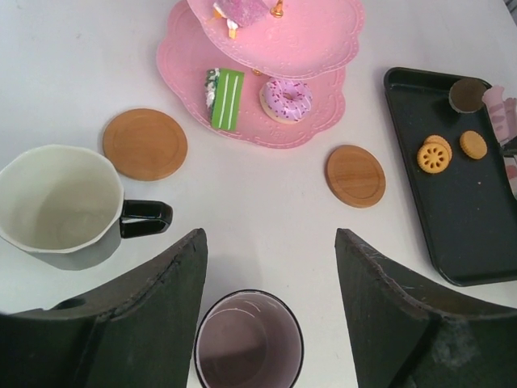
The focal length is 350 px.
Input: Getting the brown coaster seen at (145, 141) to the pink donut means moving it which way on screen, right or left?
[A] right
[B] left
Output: [A] right
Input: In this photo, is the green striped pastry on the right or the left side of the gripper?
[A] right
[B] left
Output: [B] left
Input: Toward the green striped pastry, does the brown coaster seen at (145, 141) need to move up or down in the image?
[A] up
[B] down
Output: [A] up
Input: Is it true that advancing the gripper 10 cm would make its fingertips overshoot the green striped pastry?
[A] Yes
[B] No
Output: [B] No
